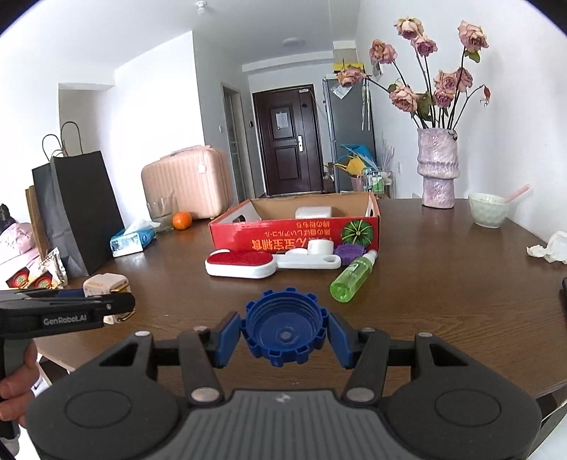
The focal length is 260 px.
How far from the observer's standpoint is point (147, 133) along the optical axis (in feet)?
9.082

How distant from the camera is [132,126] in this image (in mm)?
2749

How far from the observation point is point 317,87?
4107 mm

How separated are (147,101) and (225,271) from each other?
3.362 meters

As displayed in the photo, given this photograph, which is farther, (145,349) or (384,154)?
(384,154)

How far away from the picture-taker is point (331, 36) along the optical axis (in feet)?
8.908

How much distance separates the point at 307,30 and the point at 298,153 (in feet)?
7.852

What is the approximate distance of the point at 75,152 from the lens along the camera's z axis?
279.9cm

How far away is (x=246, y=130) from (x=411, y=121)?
336.8 cm

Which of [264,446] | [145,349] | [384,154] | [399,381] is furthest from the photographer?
[384,154]

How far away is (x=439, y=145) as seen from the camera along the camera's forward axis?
590 mm

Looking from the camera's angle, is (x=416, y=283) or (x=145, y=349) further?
(x=416, y=283)

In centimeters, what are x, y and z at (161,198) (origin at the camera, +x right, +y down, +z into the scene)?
(-41.3, -19.1, 80.0)

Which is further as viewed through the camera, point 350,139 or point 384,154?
point 350,139

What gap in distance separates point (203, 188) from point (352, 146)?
239.2cm

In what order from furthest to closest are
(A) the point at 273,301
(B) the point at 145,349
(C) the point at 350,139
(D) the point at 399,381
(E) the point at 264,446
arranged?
(C) the point at 350,139, (D) the point at 399,381, (A) the point at 273,301, (B) the point at 145,349, (E) the point at 264,446

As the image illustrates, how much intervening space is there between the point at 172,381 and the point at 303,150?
16.220 feet

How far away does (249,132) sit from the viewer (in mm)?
4287

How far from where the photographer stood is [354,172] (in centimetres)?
268.3

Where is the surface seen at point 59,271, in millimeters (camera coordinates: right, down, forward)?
(-586, 42, 498)

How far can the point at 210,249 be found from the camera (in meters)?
0.580

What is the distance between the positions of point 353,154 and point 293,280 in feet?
8.984

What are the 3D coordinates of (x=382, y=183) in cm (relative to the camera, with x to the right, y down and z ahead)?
(80.8, -60.3, 203.0)
